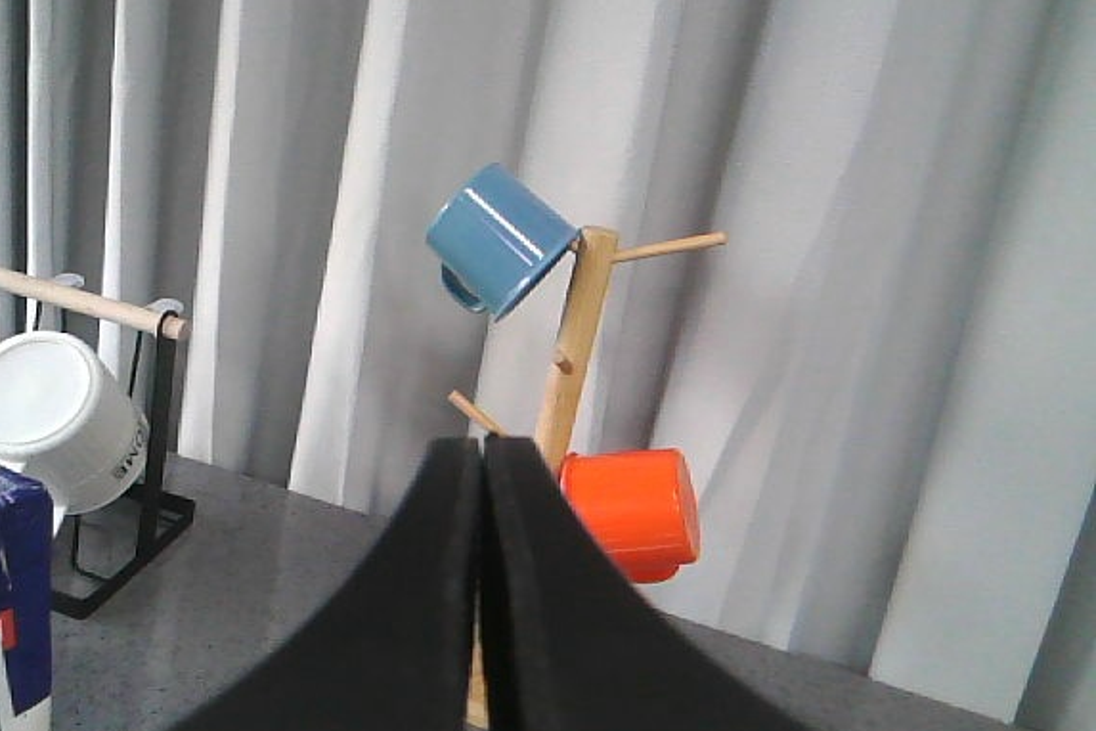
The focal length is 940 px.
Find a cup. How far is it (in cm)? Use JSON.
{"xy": [494, 234], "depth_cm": 53.1}
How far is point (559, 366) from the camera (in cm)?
54.9
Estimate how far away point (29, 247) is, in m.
0.754
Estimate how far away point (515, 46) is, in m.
0.666
